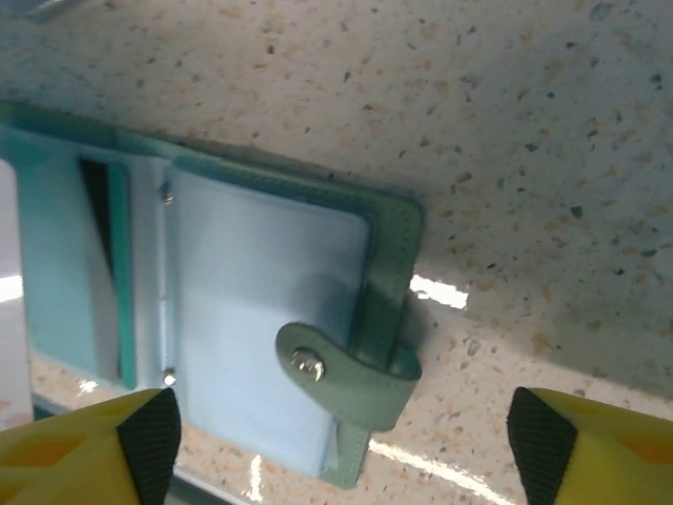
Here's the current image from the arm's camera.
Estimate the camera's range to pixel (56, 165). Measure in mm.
135 mm
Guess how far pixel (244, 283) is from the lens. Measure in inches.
4.9 in
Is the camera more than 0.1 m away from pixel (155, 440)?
no
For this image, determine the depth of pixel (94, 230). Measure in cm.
13.7 cm
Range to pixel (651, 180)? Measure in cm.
8.5 cm
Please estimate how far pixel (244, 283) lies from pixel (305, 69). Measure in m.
0.062 m
